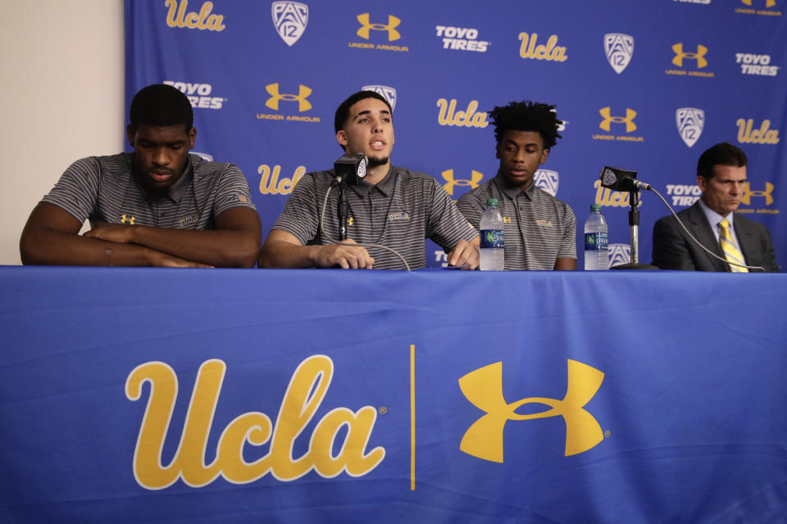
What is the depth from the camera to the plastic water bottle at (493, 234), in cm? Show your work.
Edges: (492, 198), (491, 270)
Physical size across the view ~ 21.8 cm
Size in the image = sqrt((492 - 491)**2 + (270 - 198)**2) = 72 px
Focal length ~ 570 px
Distance from the camera = focal length * physical size / size in the image = 570 * 21.8 / 72 = 172.6 cm
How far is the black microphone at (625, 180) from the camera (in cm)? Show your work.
Edges: (599, 176), (650, 186)
Physical size across the view ~ 16.9 cm
Size in the image = sqrt((650 - 599)**2 + (186 - 176)**2) = 52 px
Distance from the camera = focal length * physical size / size in the image = 570 * 16.9 / 52 = 185.2 cm
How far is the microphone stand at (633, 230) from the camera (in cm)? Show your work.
Edges: (634, 191), (634, 270)
Physical size across the view ~ 25.4 cm
Size in the image = 270 - 191 = 79 px
Distance from the camera = focal length * physical size / size in the image = 570 * 25.4 / 79 = 183.3 cm
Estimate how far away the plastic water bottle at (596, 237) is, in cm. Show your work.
Edges: (595, 203), (596, 270)
Physical size across the view ~ 24.0 cm
Size in the image = sqrt((596 - 595)**2 + (270 - 203)**2) = 67 px
Distance from the camera = focal length * physical size / size in the image = 570 * 24.0 / 67 = 204.2 cm
